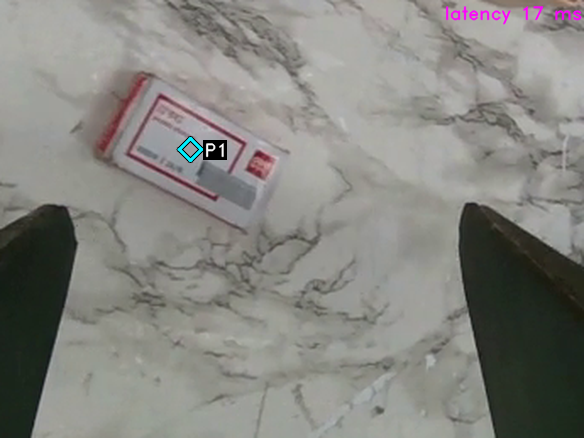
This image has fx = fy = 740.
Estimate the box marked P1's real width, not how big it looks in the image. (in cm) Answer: 3.5 cm.
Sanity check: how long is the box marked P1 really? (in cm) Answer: 7.0 cm.
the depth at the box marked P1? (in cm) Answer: 28.6 cm.
